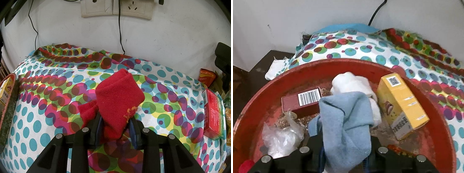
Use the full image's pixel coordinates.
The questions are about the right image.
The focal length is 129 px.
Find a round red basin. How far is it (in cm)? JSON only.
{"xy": [246, 113], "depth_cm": 15.7}
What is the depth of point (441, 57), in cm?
28.8
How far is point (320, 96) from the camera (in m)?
0.184
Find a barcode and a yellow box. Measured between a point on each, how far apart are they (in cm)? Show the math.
Barcode: at (300, 103), depth ≈ 17.7 cm
Yellow box: at (402, 108), depth ≈ 14.6 cm
Difference in the image plane ≈ 13.4 cm
Depth difference = 17.7 - 14.6 = 3.1 cm
Distance = sqrt(difference in the image plane^2 + depth difference^2) = sqrt(13.4^2 + 3.1^2) = 13.8 cm
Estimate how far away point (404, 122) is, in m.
0.144
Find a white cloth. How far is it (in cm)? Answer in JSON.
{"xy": [355, 84], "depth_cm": 17.5}
